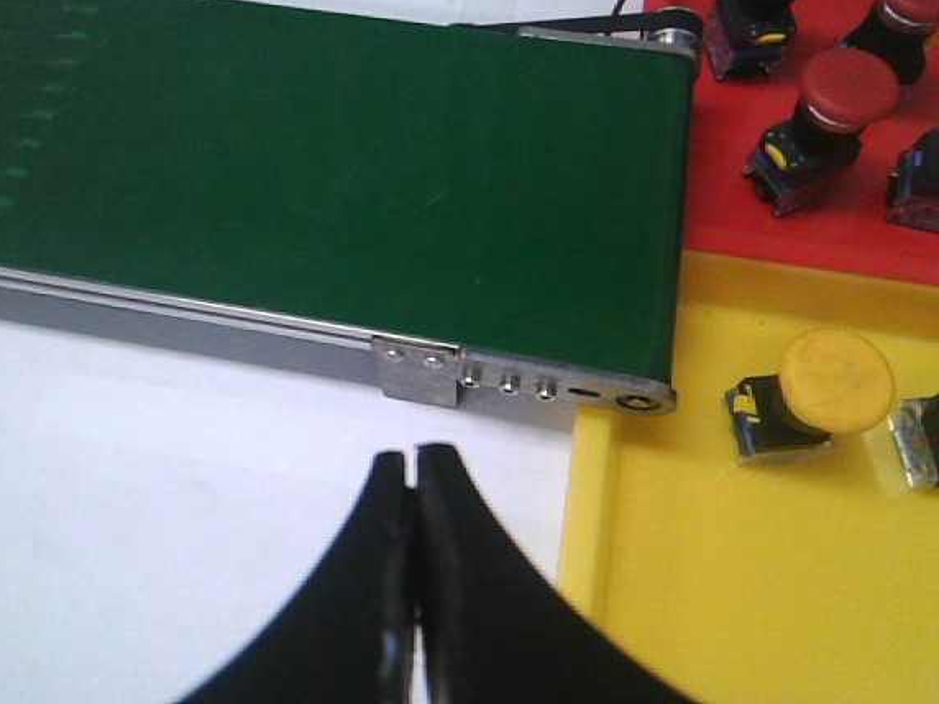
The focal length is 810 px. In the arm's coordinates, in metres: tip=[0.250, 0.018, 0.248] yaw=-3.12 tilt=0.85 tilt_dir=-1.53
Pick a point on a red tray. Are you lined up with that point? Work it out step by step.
Red tray: pixel (742, 237)
Spot straight below the gripper: (446, 649)
Offset right in the picture ~ 0.135 m
Offset up in the picture ~ 0.159 m
Picture right, in the arm's axes = (cos(yaw), sin(yaw)) = (cos(-3.12), sin(-3.12)) = (-1.000, -0.022)
Picture up, in the arm's axes = (-sin(yaw), cos(yaw)) = (0.022, -1.000)
Move = offset right * picture right + offset up * picture up = 0.135 * (-1.000, -0.022) + 0.159 * (0.022, -1.000) = (-0.132, -0.162) m
Goal = tip + move = (0.250, 0.018) + (-0.132, -0.162) = (0.118, -0.144) m
Length of the move = sqrt((-0.132)**2 + (-0.162)**2) = 0.209 m
Lined up (within 0.02 m)? 0.209 >= 0.02, so no
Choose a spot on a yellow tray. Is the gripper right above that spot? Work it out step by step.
Yellow tray: pixel (742, 575)
Spot straight below the gripper: (446, 649)
Offset right in the picture ~ 0.120 m
Offset up in the picture ~ 0.024 m
Picture right, in the arm's axes = (cos(yaw), sin(yaw)) = (cos(-3.12), sin(-3.12)) = (-1.000, -0.022)
Picture up, in the arm's axes = (-sin(yaw), cos(yaw)) = (0.022, -1.000)
Move = offset right * picture right + offset up * picture up = 0.120 * (-1.000, -0.022) + 0.024 * (0.022, -1.000) = (-0.119, -0.027) m
Goal = tip + move = (0.250, 0.018) + (-0.119, -0.027) = (0.131, -0.009) m
Length of the move = sqrt((-0.119)**2 + (-0.027)**2) = 0.122 m
Lined up (within 0.02 m)? 0.122 >= 0.02, so no
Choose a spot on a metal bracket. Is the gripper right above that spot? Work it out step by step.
Metal bracket: pixel (521, 381)
Spot straight below the gripper: (446, 649)
Offset right in the picture ~ 0.032 m
Offset up in the picture ~ 0.086 m
Picture right, in the arm's axes = (cos(yaw), sin(yaw)) = (cos(-3.12), sin(-3.12)) = (-1.000, -0.022)
Picture up, in the arm's axes = (-sin(yaw), cos(yaw)) = (0.022, -1.000)
Move = offset right * picture right + offset up * picture up = 0.032 * (-1.000, -0.022) + 0.086 * (0.022, -1.000) = (-0.030, -0.087) m
Goal = tip + move = (0.250, 0.018) + (-0.030, -0.087) = (0.220, -0.069) m
Length of the move = sqrt((-0.030)**2 + (-0.087)**2) = 0.092 m
Lined up (within 0.02 m)? 0.092 >= 0.02, so no
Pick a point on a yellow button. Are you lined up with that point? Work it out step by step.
Yellow button: pixel (833, 381)
Spot straight below the gripper: (446, 649)
Offset right in the picture ~ 0.137 m
Offset up in the picture ~ 0.076 m
Picture right, in the arm's axes = (cos(yaw), sin(yaw)) = (cos(-3.12), sin(-3.12)) = (-1.000, -0.022)
Picture up, in the arm's axes = (-sin(yaw), cos(yaw)) = (0.022, -1.000)
Move = offset right * picture right + offset up * picture up = 0.137 * (-1.000, -0.022) + 0.076 * (0.022, -1.000) = (-0.135, -0.079) m
Goal = tip + move = (0.250, 0.018) + (-0.135, -0.079) = (0.115, -0.061) m
Length of the move = sqrt((-0.135)**2 + (-0.079)**2) = 0.156 m
Lined up (within 0.02 m)? 0.156 >= 0.02, so no
